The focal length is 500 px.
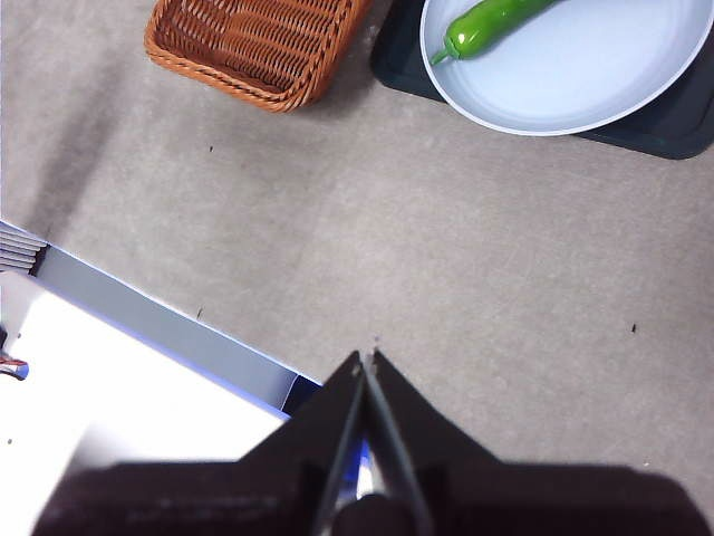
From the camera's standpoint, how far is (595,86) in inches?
14.31

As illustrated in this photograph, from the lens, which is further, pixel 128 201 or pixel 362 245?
pixel 128 201

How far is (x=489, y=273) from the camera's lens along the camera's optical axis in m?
0.371

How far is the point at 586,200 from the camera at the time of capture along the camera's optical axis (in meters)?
0.357

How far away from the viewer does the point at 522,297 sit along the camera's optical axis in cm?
36.0

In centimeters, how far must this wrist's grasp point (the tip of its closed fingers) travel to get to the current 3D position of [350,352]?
27.7

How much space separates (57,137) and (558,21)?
20.42 inches

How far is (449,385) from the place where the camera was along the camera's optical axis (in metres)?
0.366

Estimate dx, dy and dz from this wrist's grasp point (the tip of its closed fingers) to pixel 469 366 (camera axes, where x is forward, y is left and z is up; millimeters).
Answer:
(240, -74, -43)

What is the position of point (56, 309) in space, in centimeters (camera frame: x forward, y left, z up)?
(60.5, 37.0, -5.2)

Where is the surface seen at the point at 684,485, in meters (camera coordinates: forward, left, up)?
(0.307, -0.194, -0.133)

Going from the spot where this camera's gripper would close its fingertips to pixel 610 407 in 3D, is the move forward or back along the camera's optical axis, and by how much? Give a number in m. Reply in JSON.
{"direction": "forward", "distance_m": 0.205}

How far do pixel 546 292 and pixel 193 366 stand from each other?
0.327 meters

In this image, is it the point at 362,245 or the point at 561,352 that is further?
the point at 362,245

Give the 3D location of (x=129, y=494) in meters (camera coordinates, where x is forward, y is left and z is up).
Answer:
(0.053, 0.025, -0.024)

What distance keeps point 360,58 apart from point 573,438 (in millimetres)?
346

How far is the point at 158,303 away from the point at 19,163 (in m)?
0.266

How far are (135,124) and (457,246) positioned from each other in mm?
362

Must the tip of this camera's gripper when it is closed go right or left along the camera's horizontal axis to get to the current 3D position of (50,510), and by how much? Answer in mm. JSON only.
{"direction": "left", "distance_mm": 34}

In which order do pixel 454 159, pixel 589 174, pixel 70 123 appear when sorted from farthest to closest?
pixel 70 123 > pixel 454 159 > pixel 589 174

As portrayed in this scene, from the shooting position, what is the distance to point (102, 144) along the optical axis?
533 mm

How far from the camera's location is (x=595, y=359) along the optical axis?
0.336 meters

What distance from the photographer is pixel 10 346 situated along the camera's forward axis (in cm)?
59.7

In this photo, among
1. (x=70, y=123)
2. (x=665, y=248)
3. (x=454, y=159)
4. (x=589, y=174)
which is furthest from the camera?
(x=70, y=123)

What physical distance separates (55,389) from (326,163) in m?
0.391

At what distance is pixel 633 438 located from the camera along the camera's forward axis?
0.320 meters
